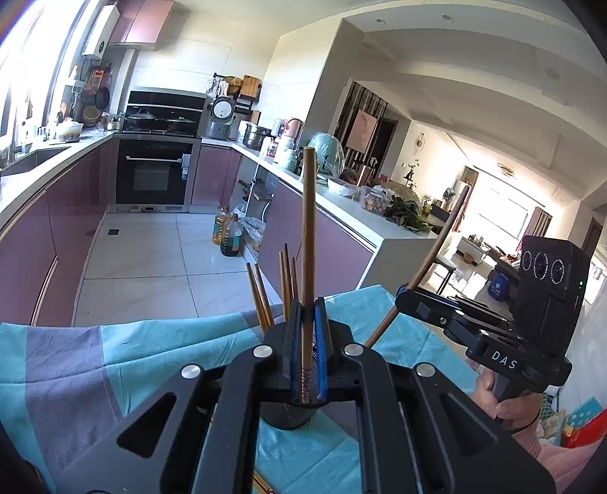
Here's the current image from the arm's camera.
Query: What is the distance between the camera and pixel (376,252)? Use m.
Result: 0.8m
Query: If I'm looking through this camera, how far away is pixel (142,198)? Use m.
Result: 1.8m
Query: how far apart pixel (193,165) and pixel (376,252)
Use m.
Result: 1.9m
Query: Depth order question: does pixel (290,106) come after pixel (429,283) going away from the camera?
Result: No
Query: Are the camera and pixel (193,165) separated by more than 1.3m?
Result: Yes
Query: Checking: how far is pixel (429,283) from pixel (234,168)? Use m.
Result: 2.9m
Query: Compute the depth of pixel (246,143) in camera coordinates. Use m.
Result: 1.9m
